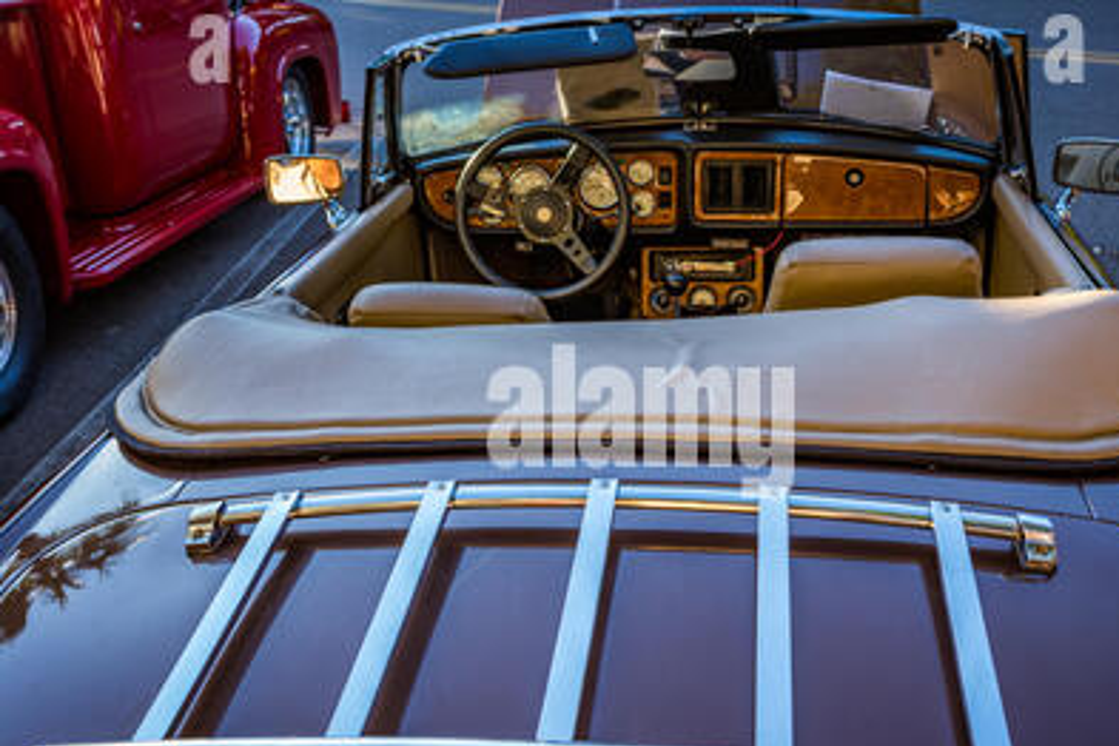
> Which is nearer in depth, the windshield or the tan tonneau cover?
The tan tonneau cover.
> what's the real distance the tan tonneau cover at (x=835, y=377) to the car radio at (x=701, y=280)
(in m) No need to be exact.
1.2 m.
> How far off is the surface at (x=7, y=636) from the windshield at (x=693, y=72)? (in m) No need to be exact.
1.6 m.
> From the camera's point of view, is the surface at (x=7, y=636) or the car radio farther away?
The car radio.
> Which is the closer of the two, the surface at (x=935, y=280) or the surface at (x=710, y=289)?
The surface at (x=935, y=280).
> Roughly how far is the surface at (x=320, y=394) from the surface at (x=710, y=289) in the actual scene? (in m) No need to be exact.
1.3 m.
